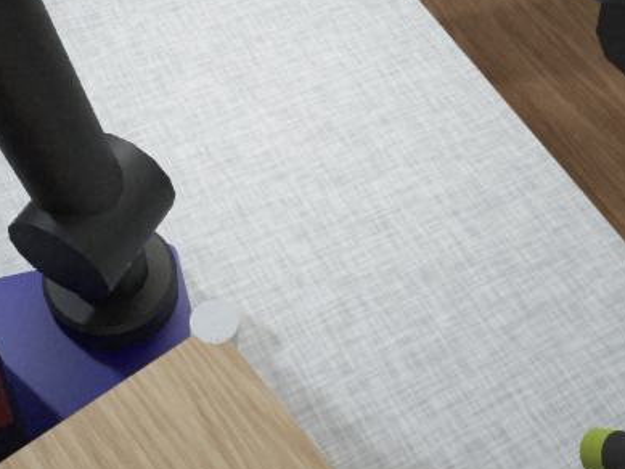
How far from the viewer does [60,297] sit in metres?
0.553

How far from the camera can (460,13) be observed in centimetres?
194.5

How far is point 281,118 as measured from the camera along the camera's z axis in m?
0.708

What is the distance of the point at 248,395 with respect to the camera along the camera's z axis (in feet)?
0.843
